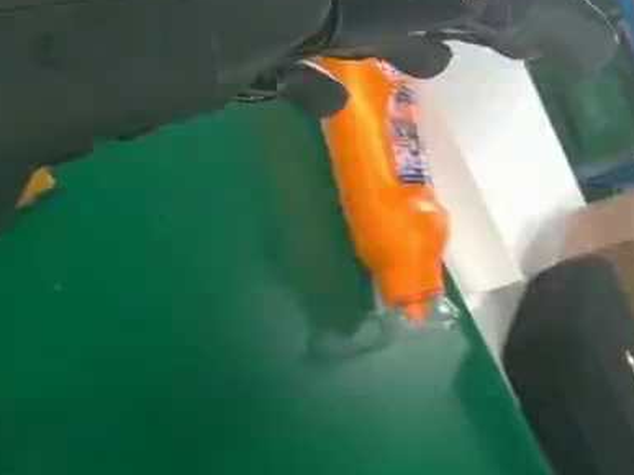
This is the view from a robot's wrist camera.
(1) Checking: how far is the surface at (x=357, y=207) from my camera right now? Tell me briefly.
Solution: Roughly 53.8 cm.
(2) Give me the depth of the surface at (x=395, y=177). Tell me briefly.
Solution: Looks like 53.2 cm.
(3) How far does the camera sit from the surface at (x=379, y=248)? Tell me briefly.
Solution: About 53.4 cm from the camera.
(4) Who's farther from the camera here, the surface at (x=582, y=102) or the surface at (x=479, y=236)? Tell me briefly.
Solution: The surface at (x=582, y=102) is further away.
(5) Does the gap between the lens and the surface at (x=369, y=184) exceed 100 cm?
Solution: no
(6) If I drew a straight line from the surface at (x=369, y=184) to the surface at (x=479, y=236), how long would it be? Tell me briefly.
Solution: Roughly 18.9 cm.
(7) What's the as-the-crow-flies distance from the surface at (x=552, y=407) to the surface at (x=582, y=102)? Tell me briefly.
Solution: Roughly 160.1 cm in a straight line.
